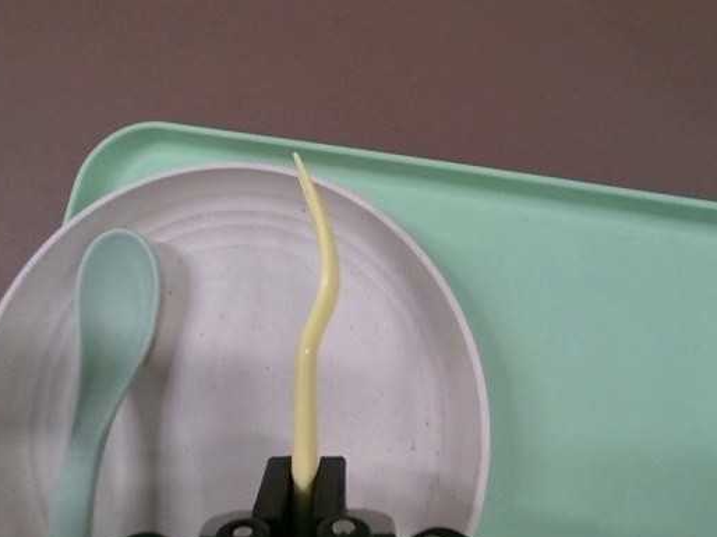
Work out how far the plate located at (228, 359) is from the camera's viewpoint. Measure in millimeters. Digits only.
216
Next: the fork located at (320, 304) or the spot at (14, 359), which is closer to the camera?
fork located at (320, 304)
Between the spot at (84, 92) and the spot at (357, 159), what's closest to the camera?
spot at (357, 159)
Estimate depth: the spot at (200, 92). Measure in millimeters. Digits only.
252
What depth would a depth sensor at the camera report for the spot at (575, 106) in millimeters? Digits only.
230
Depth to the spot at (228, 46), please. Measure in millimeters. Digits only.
255
